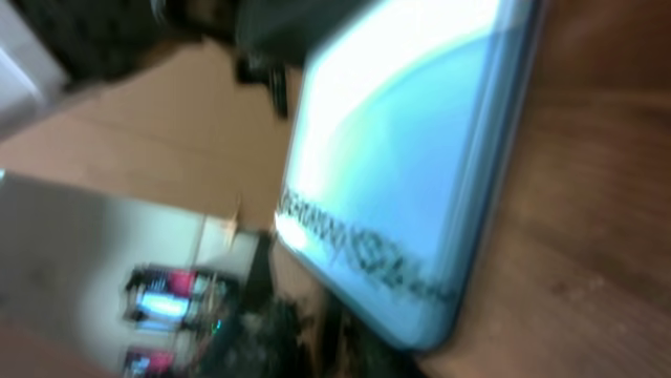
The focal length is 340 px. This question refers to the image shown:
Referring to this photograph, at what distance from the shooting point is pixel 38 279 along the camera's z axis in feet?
10.24

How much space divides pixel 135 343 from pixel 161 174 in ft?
9.77

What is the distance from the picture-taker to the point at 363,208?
0.248ft

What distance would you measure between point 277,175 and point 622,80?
725 millimetres

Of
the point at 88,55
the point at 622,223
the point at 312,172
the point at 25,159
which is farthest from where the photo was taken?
the point at 25,159

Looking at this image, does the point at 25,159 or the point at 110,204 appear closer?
the point at 25,159

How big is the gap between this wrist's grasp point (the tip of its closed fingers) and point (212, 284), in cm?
260.7

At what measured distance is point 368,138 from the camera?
77mm

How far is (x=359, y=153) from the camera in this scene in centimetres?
7.9

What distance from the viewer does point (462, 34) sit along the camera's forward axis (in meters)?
0.06

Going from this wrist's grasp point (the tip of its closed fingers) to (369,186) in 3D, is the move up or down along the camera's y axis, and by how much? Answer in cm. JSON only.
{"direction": "up", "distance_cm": 3.5}

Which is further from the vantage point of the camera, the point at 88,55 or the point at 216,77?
the point at 216,77

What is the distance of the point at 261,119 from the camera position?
2.576ft

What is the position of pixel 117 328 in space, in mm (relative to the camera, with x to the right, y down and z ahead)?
(-2129, 1394, 3340)

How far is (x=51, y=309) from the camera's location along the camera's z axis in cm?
320.5

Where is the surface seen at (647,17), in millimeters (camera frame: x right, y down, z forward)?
(145, -78, 156)

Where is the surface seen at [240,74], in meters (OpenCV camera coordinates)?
(-0.061, -0.075, 0.225)

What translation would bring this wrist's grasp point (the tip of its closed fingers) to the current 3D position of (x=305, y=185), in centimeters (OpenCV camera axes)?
(-0.8, -3.5, 0.8)

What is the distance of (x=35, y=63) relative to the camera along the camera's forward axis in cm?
16.0

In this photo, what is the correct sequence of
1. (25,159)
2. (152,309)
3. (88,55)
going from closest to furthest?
(88,55) < (25,159) < (152,309)

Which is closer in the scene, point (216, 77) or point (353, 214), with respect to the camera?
point (353, 214)

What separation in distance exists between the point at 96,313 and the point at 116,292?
0.27 metres

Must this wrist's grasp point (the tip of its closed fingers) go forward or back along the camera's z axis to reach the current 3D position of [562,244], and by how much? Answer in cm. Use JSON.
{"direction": "forward", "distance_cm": 7.3}

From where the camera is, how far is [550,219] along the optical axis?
17.7cm

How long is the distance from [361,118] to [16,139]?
0.87 metres

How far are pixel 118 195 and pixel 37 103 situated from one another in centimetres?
66.5

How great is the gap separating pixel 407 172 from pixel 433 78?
0.02m
